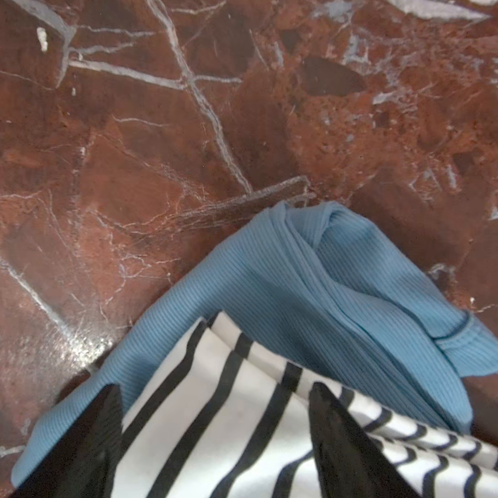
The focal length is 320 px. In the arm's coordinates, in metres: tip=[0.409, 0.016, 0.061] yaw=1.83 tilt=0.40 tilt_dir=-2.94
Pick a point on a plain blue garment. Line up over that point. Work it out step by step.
Plain blue garment: at (412, 348)
Where the gripper would land: (211, 357)
Offset right in the image ≈ 0.078 m
Offset up in the image ≈ 0.002 m
Image right, in the arm's axes = (cos(yaw), sin(yaw)) = (cos(1.83), sin(1.83)) = (-0.256, 0.967)
Image up, in the arm's axes = (-sin(yaw), cos(yaw)) = (-0.967, -0.256)
Move = offset right × image right + offset up × image up = 0.078 × (-0.256, 0.967) + 0.002 × (-0.967, -0.256) = (-0.022, 0.075) m
Goal = tip + move = (0.409, 0.016) + (-0.022, 0.075) = (0.387, 0.091) m
Length of the move = √((-0.022)² + 0.075²) = 0.078 m
Lined up already (within 0.02 m)? 0.078 ≥ 0.02, so no
